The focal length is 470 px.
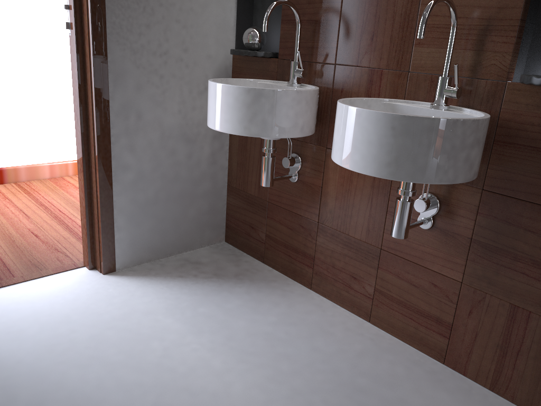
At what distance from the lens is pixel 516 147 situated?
1.33 meters

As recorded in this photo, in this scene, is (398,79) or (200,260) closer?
(398,79)

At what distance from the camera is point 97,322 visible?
5.63ft

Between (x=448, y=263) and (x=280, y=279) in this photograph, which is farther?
(x=280, y=279)

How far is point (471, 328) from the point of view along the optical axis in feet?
4.99

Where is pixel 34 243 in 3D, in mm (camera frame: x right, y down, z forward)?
(-1159, 201, 2296)

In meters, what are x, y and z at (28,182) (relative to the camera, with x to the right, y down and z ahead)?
(-1.65, -0.14, 3.20)

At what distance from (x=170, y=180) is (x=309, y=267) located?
0.75m

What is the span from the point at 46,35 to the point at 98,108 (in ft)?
5.38

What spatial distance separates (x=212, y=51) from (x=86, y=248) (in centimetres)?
104

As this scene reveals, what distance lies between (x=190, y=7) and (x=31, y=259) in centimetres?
133

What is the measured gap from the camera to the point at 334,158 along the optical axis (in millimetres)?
1339

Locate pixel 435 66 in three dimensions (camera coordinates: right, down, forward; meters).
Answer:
(0.52, -0.43, 1.47)

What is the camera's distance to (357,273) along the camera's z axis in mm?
1841

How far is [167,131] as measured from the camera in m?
2.07

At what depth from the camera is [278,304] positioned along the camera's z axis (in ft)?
6.33

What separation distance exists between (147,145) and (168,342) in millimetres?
851

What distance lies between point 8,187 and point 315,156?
224 centimetres

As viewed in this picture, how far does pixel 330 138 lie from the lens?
6.01ft

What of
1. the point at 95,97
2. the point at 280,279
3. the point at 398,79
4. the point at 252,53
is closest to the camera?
the point at 398,79

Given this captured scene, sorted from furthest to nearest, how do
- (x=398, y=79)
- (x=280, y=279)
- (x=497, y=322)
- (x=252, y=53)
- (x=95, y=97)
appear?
(x=280, y=279)
(x=252, y=53)
(x=95, y=97)
(x=398, y=79)
(x=497, y=322)

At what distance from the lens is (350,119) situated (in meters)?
1.24

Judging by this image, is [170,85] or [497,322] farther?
[170,85]
